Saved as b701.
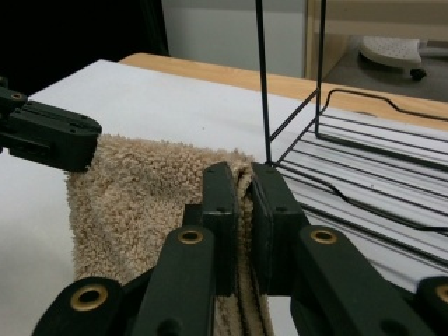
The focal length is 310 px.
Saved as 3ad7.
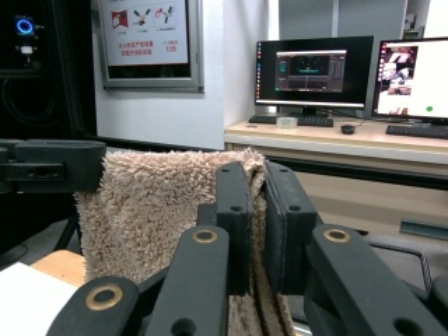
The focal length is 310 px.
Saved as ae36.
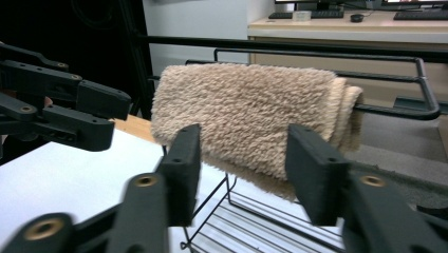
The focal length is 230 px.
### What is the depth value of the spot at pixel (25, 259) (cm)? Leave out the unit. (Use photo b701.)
28.0

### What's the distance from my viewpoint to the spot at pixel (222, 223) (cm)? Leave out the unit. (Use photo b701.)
7.4

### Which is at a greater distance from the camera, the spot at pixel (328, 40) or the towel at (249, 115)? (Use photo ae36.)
spot at pixel (328, 40)

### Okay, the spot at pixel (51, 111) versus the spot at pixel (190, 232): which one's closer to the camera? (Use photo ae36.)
spot at pixel (51, 111)

